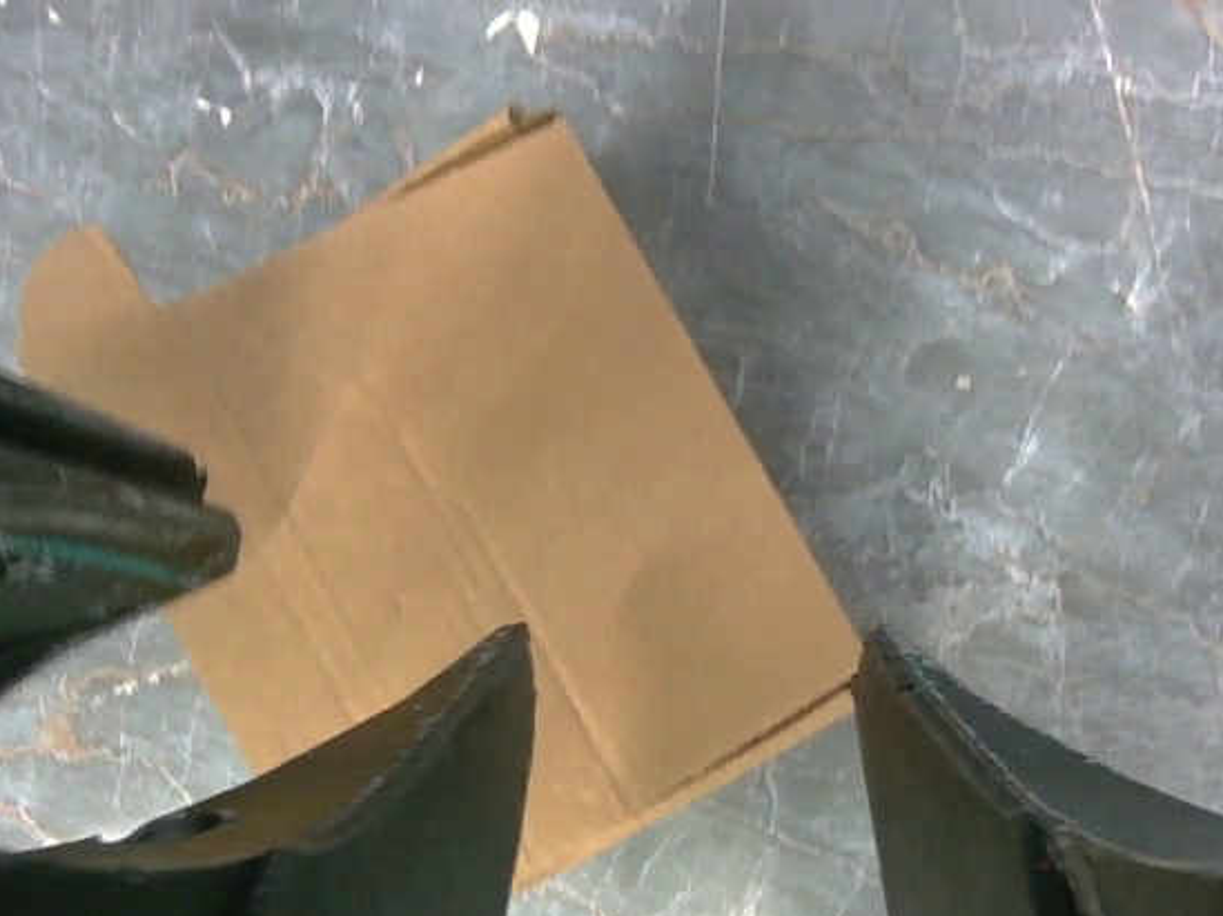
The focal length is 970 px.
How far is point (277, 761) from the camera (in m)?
0.170
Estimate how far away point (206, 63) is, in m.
0.216
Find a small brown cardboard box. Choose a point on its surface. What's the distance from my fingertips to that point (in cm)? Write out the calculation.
Where the fingertips would meet: pixel (693, 646), depth: about 15.0 cm
Small brown cardboard box: pixel (435, 395), depth: about 17.4 cm
Ahead = object depth - fingertip depth = 17.4 - 15.0 = 2.4 cm
Right of the fingertips: about -4.7 cm
Down from the fingertips: about -4.3 cm
Total distance = sqrt(ahead^2 + right^2 + down^2) = sqrt(2.4^2 + (-4.7)^2 + (-4.3)^2) = 6.8 cm
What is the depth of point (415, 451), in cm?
17.3
